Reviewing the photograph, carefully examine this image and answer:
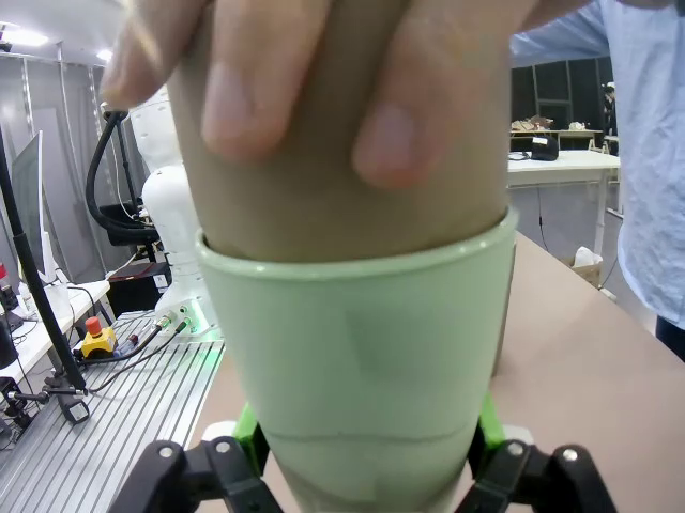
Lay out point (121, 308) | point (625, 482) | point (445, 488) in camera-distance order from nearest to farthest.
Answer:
1. point (445, 488)
2. point (625, 482)
3. point (121, 308)

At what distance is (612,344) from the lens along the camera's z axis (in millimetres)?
406

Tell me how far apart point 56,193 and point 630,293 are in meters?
5.29

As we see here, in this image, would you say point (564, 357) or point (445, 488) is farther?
point (564, 357)

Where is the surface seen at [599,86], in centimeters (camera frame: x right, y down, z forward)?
(485.2, -347.2, 547.4)

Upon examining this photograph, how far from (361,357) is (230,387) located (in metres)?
0.43

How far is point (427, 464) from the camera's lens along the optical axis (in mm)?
88

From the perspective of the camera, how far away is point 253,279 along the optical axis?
74mm

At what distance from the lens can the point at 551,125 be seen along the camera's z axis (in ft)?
19.18

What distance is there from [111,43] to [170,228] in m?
4.32

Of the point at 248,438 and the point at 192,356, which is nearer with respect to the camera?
the point at 248,438

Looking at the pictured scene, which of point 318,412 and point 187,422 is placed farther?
point 187,422

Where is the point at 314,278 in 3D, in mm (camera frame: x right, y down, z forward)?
(-5, 2, 68)

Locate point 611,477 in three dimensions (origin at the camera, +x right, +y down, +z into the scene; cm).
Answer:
(23.7, 18.3, 24.2)

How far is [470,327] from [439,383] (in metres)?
0.01

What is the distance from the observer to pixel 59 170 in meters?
3.34

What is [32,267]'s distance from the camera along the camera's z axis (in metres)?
0.46

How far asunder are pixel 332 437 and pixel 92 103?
5.47m

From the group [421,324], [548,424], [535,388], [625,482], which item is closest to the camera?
[421,324]

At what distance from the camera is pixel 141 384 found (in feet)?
2.31

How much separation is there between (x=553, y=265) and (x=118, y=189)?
490.9cm

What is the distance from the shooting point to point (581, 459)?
7.8cm

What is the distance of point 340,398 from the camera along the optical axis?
8.1 cm
